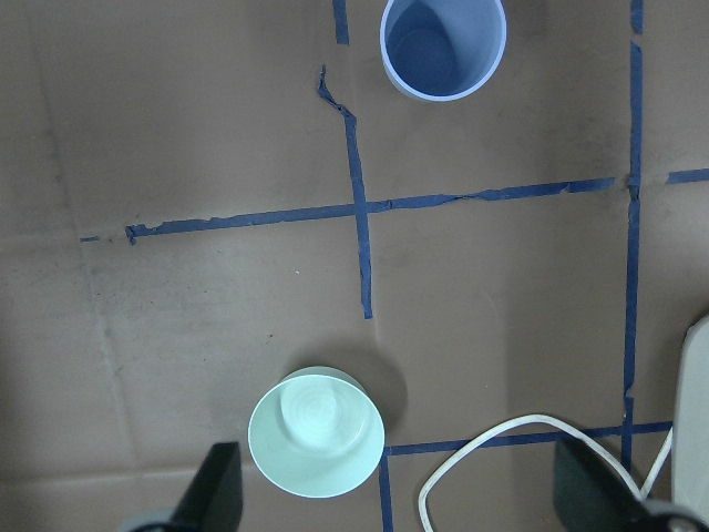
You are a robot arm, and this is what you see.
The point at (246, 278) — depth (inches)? 18.1
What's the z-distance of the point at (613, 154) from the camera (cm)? 43.3
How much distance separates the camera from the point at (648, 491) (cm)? 50.7
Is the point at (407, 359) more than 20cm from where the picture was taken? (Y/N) Y.
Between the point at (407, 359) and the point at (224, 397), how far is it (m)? 0.177
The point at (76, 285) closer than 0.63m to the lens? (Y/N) Y.
